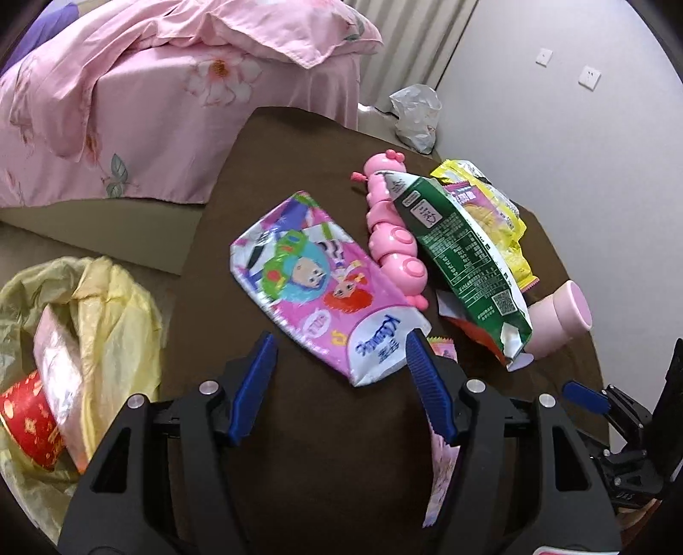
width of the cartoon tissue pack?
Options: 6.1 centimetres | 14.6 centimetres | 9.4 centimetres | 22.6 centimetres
6.1 centimetres
